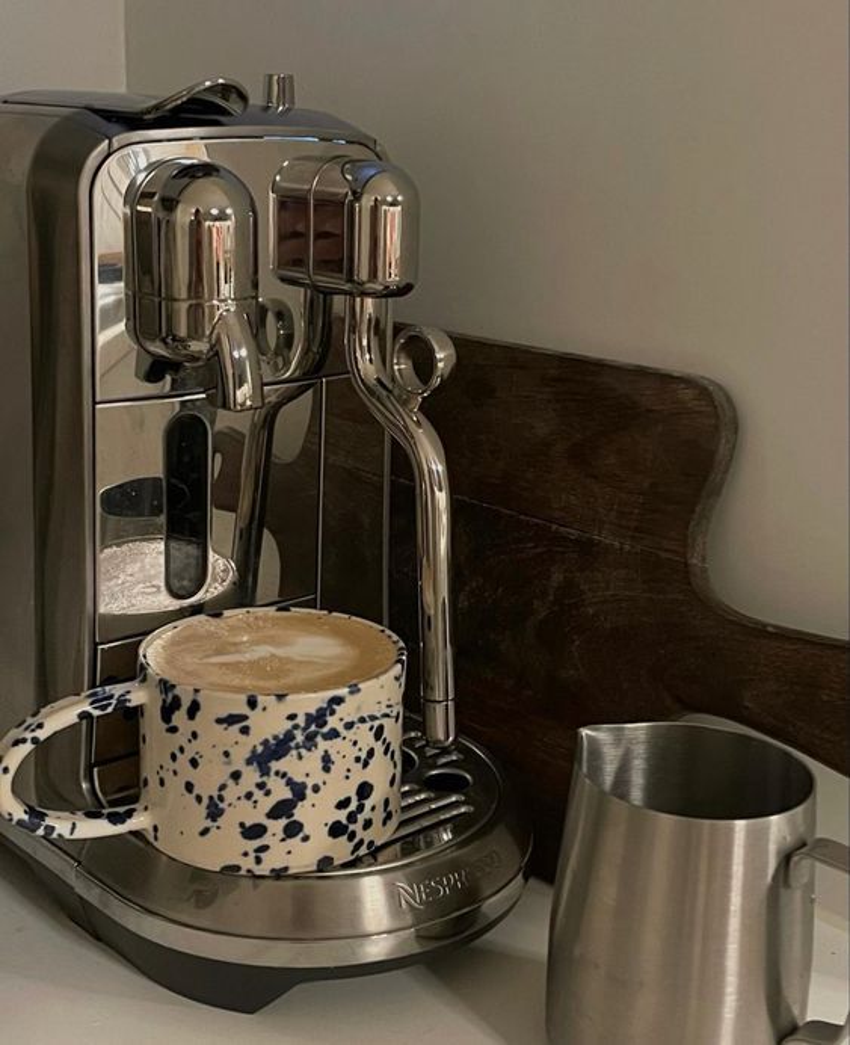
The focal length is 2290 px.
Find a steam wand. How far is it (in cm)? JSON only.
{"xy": [428, 483], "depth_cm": 76.7}
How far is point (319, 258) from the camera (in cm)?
77.0
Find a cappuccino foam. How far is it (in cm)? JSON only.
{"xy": [272, 653], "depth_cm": 76.5}
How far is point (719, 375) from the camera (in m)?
0.791
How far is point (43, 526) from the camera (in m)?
0.782
